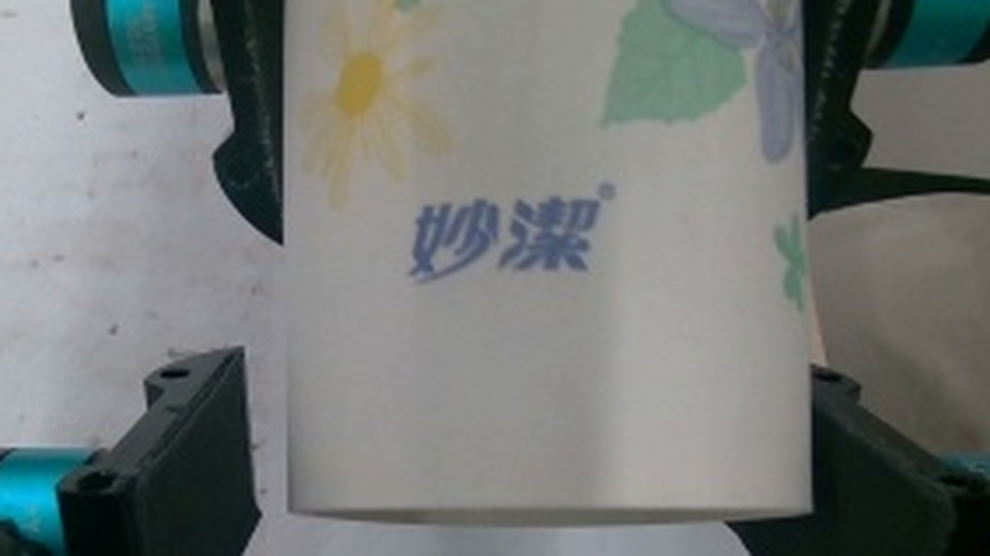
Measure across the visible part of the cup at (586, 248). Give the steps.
Physical size ≈ 5.0 cm
Endpoints: (285, 248), (802, 248)
Apparent size = 802 − 285 = 517 px
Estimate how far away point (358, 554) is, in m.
0.185
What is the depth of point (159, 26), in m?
0.088
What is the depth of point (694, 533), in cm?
18.8
